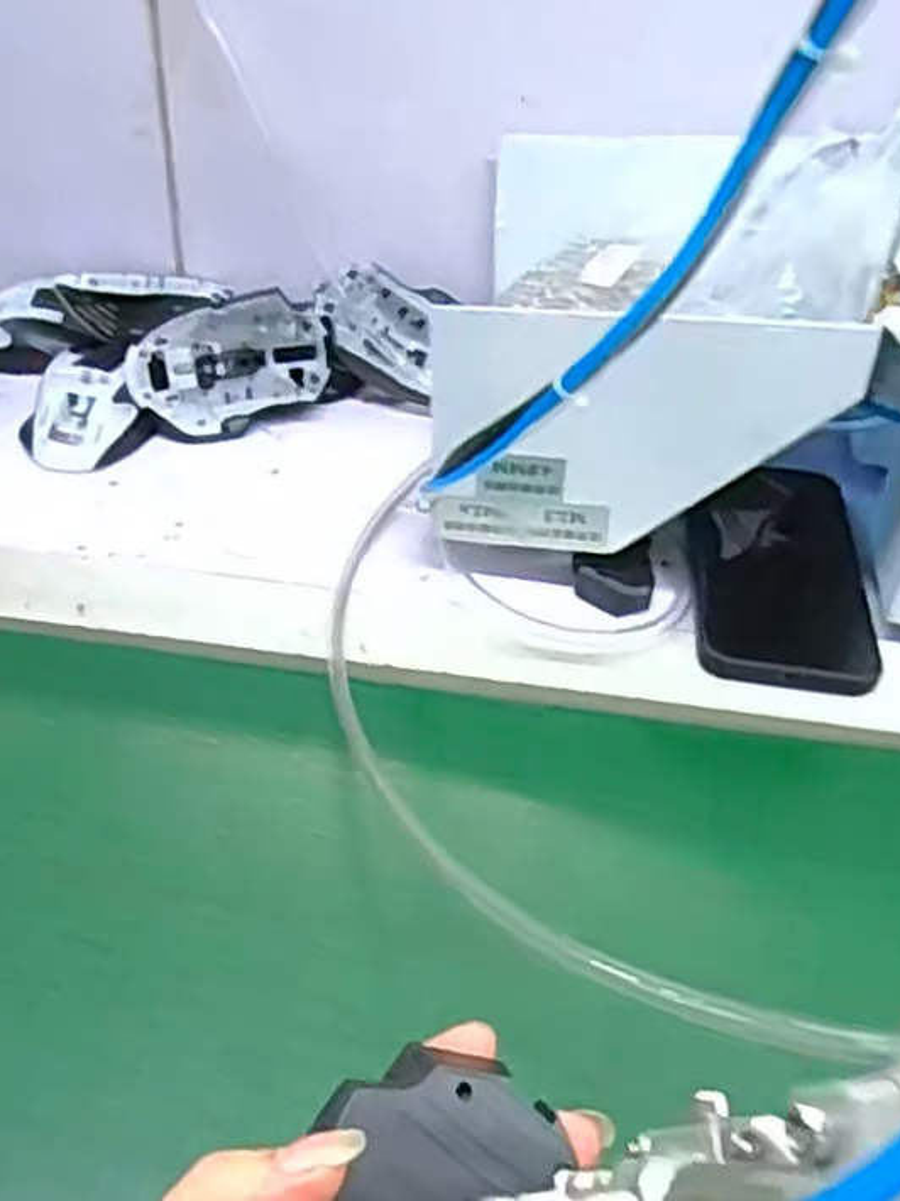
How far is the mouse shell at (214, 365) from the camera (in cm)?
63.6
